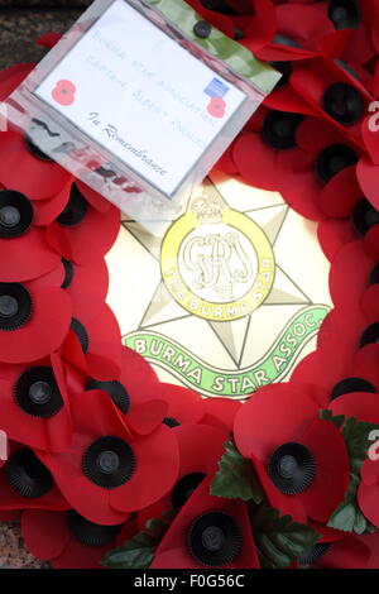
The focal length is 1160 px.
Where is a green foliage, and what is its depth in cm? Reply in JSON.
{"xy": [236, 477], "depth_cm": 68.0}
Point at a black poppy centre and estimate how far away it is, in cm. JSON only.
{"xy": [109, 463], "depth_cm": 70.0}
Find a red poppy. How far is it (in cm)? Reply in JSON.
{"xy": [111, 461], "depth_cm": 70.1}
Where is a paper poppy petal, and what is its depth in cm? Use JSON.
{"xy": [191, 515], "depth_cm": 68.5}
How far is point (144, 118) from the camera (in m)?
0.76
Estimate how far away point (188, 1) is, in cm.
78.2
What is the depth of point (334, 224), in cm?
81.1
